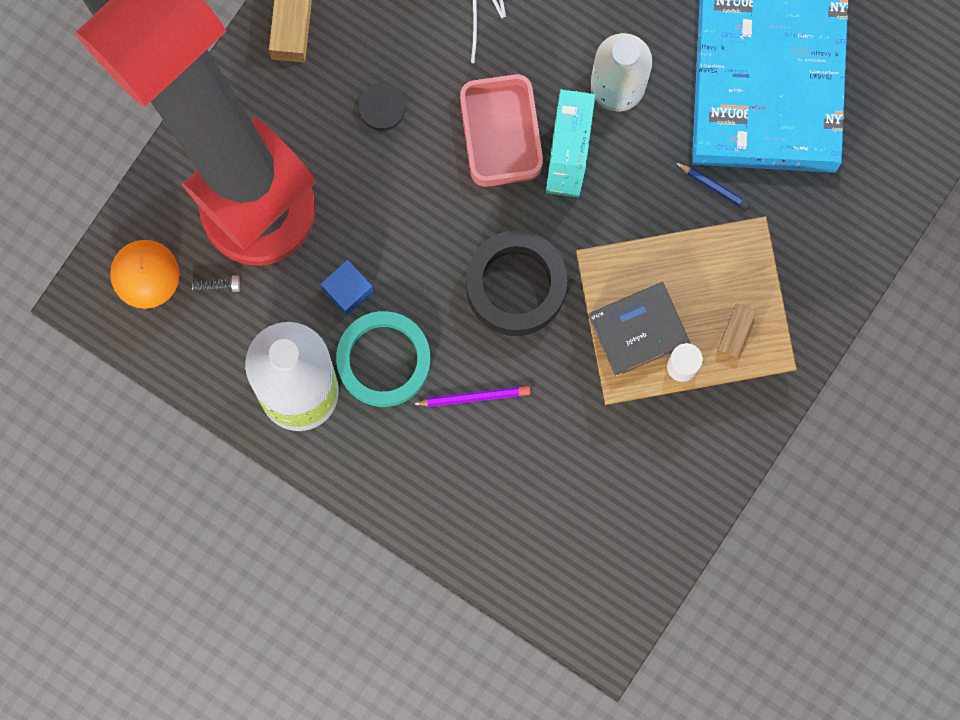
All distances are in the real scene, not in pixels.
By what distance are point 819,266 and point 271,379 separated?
0.673 meters

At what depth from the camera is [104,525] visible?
415.3 cm

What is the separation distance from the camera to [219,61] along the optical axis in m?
3.440

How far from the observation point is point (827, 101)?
3382mm

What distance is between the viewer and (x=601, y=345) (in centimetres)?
333.6

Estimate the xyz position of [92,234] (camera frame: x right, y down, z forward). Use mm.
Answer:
(-433, -140, 3412)

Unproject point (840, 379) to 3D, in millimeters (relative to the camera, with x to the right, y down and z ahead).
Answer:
(495, 27, 4189)

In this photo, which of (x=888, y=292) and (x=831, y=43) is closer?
(x=831, y=43)

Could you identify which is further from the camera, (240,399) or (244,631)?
(244,631)

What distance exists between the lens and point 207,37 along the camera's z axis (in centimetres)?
287.5

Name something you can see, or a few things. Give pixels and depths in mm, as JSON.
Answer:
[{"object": "pencil", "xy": [715, 187], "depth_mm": 3416}, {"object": "cylinder", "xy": [684, 362], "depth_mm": 3275}]

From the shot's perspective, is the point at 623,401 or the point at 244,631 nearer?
the point at 623,401

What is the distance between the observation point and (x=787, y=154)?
3373 millimetres

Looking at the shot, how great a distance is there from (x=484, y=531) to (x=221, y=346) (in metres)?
0.358

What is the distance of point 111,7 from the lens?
2862 mm

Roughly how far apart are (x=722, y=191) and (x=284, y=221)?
1.609ft

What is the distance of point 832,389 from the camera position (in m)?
4.187

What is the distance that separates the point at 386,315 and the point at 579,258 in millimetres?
223
